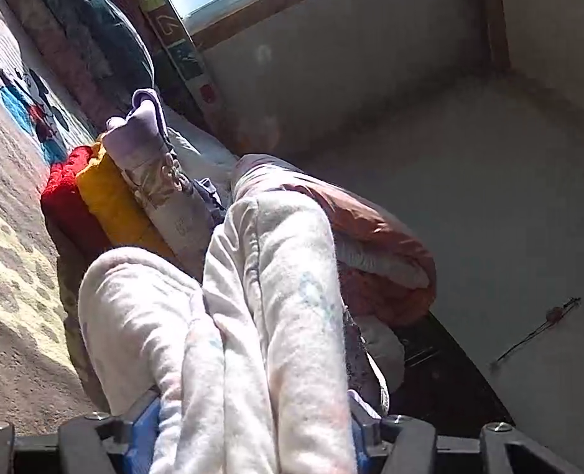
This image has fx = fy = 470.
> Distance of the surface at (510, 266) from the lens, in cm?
151.2 cm
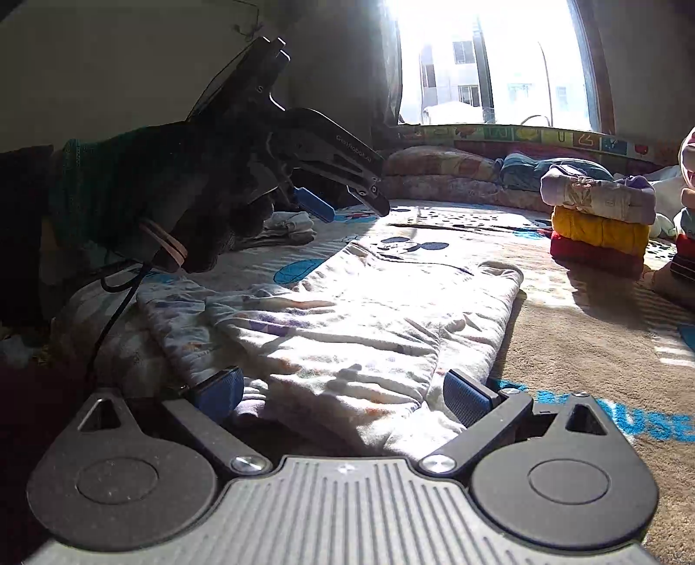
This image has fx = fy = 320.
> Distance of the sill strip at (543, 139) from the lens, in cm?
132.2 cm
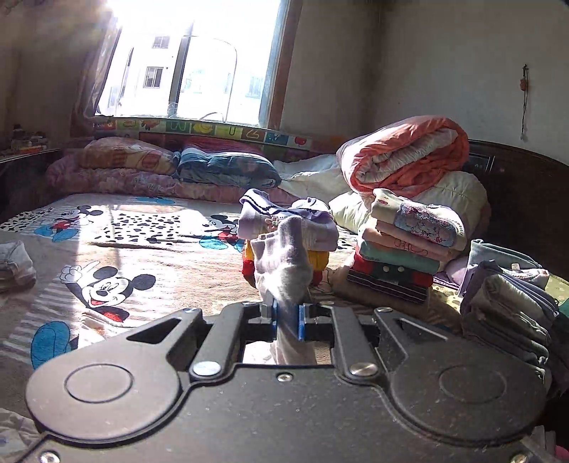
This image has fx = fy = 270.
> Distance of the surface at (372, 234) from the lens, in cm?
53.7 cm
